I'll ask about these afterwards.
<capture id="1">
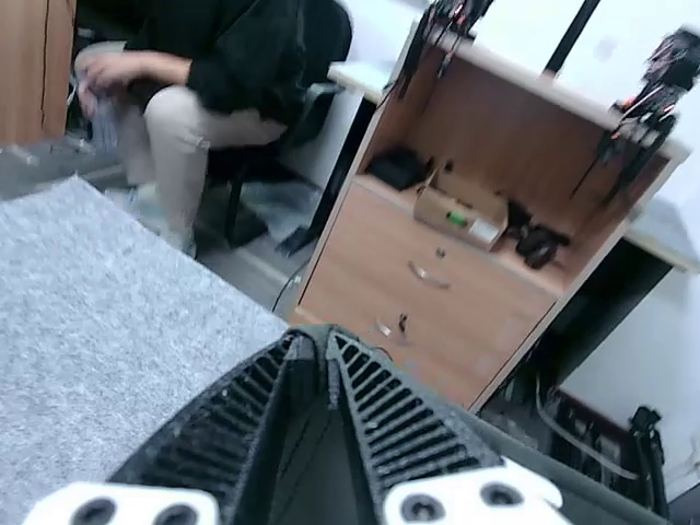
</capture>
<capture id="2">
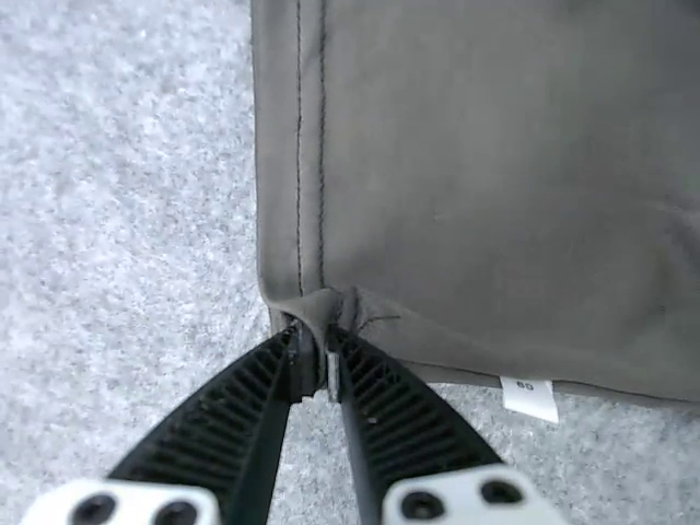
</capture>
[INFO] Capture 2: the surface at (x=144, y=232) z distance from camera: 15.8 cm
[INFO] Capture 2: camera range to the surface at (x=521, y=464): 17.5 cm
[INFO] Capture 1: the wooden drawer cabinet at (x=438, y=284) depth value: 109.1 cm
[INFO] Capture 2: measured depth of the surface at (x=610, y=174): 14.9 cm
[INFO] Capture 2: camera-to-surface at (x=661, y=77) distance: 14.3 cm
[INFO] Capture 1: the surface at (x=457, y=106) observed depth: 117.0 cm
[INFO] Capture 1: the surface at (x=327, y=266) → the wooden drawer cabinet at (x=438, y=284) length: 26.7 cm
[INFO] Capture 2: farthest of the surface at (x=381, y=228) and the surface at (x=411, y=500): The surface at (x=381, y=228)
